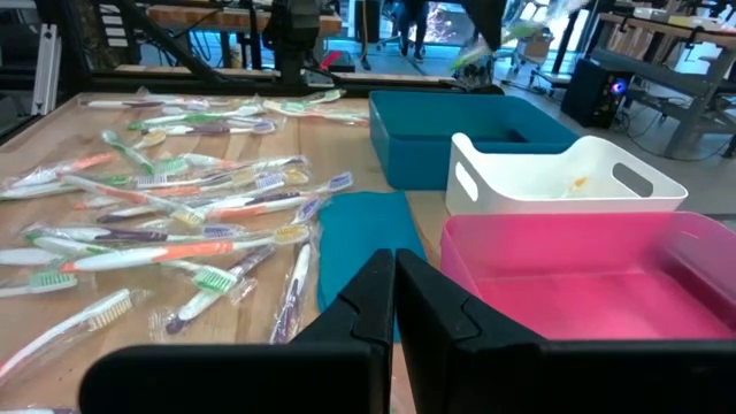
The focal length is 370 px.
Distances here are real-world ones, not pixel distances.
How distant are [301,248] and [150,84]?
0.529m

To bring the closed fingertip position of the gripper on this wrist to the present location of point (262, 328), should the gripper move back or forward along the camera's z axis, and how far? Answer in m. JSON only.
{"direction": "forward", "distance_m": 0.167}

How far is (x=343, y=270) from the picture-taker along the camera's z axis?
13.01 inches

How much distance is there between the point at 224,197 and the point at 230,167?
68 millimetres

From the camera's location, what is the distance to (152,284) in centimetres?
30.1

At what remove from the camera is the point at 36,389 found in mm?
225

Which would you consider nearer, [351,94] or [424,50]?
[351,94]

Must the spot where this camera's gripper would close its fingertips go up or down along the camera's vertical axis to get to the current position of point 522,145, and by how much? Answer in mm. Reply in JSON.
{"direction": "up", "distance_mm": 89}

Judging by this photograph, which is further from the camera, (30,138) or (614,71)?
(614,71)

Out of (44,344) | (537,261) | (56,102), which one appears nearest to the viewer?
(44,344)

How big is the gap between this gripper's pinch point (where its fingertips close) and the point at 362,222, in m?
0.284

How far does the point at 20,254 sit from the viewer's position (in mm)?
311

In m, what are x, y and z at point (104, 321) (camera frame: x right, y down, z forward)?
(-0.186, 0.083, 0.264)

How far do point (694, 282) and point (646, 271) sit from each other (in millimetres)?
35

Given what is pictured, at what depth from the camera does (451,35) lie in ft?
14.430

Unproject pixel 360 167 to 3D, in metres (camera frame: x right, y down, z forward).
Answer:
(-0.007, -0.050, 0.499)

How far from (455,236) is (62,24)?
70.6cm

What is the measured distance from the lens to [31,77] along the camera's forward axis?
0.641m

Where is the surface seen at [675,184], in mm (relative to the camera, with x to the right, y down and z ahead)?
(296, -20, 355)

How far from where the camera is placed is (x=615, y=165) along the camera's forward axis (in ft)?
1.374

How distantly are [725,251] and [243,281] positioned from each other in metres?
0.409

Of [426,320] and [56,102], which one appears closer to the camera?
[426,320]

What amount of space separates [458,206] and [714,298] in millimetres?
234

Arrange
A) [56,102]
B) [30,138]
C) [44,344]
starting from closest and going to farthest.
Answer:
[44,344], [30,138], [56,102]

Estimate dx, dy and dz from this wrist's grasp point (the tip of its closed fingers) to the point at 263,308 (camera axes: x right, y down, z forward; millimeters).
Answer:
(-90, 62, 182)

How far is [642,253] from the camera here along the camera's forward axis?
0.353m

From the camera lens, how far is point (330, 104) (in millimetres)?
694
